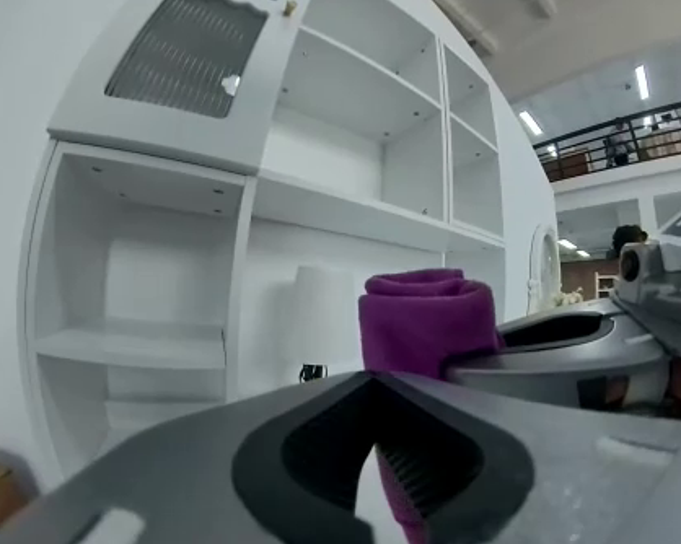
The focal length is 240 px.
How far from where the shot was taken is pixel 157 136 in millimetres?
243

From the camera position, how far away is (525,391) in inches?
3.21

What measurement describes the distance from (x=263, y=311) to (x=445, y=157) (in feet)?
1.837

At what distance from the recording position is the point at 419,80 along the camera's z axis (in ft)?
1.908

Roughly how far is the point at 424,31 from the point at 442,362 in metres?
0.885

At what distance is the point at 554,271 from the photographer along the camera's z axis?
152.4 centimetres

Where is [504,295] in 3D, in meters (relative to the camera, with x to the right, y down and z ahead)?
(0.475, 0.077, 0.626)

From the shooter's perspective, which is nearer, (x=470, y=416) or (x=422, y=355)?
(x=470, y=416)

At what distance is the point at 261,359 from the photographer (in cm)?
56.0

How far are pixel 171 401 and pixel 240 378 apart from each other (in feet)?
0.522

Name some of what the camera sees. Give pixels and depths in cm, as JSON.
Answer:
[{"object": "cloth", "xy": [422, 315], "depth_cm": 11.4}]

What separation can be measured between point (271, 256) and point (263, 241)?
0.039 m

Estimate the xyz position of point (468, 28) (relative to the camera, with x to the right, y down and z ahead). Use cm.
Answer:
(215.5, -433.3, 279.0)

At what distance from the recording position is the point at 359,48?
616 millimetres

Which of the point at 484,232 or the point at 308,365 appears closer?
the point at 308,365

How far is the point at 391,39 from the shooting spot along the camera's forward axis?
56.5cm

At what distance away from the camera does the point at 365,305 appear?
13.1cm

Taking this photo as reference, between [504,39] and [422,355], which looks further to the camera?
[504,39]
